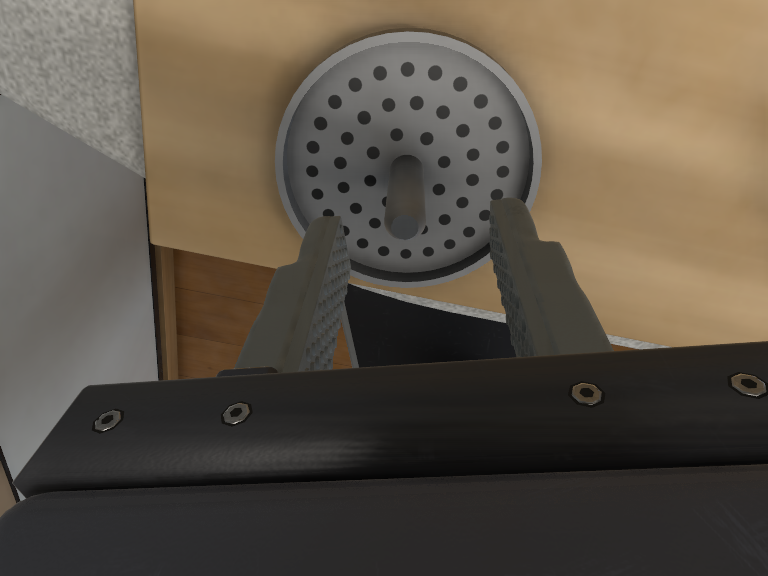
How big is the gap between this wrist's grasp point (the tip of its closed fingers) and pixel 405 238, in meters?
0.006

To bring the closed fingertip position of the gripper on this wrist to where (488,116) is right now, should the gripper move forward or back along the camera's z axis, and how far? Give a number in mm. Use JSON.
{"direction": "forward", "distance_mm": 29}

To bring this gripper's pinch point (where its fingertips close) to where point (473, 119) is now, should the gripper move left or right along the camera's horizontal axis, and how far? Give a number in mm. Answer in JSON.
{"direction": "right", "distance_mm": 24}

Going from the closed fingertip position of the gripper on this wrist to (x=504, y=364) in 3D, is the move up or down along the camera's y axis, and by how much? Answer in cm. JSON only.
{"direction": "down", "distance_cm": 2.9}

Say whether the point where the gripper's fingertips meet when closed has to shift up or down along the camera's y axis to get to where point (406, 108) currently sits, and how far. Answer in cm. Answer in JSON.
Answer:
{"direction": "up", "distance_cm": 5.2}

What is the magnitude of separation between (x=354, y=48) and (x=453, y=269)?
10.0 cm

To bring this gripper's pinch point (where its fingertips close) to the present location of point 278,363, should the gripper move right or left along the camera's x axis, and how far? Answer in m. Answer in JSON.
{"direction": "left", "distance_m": 0.032}

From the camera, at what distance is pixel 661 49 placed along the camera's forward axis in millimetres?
180

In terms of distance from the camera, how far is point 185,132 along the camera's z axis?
0.205 metres

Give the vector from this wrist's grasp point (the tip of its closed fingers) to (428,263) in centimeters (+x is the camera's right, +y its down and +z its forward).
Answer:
(1.0, 0.6, 6.8)

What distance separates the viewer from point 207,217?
22.7 centimetres

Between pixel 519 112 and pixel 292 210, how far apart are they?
9.8 cm

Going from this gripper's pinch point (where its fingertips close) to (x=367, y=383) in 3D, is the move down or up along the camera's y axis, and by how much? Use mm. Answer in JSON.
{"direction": "down", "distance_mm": 32}

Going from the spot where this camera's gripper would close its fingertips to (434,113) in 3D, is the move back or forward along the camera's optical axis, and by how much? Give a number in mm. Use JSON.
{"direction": "forward", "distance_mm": 30}

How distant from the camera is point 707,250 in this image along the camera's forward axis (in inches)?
8.82

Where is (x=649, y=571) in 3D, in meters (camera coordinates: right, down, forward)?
(0.026, 0.028, 0.049)

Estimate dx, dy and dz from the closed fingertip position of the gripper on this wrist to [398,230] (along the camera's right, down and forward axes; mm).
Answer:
(-6, -2, 3)

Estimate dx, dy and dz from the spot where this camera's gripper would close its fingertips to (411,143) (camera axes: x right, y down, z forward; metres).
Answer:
(0.000, -0.040, 0.037)

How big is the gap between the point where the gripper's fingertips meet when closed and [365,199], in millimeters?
58

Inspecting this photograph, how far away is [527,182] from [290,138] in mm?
98
